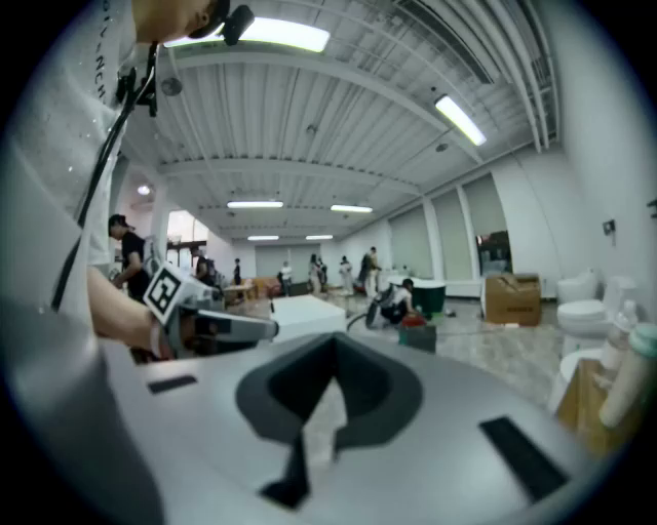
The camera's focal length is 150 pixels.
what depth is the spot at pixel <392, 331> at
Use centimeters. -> 206.3 cm.
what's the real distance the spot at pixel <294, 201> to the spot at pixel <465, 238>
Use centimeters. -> 433.8 cm.
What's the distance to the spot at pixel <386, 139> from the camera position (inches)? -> 80.0 in.
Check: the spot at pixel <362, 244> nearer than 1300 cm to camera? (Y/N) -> Y.
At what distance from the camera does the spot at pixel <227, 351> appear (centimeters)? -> 16.5 cm.
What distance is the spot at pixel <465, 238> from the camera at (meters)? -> 2.845 m.
